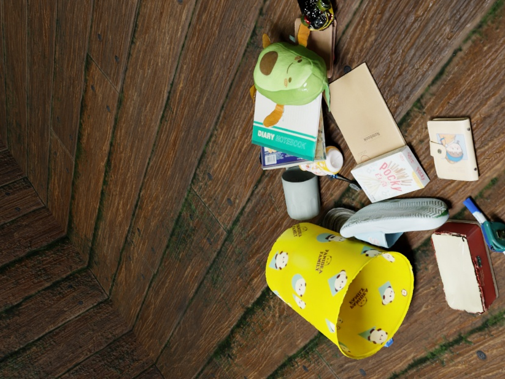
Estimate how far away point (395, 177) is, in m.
1.122
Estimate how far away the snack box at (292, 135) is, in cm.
123.7
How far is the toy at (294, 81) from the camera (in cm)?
112.2
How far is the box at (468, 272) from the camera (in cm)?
107.0
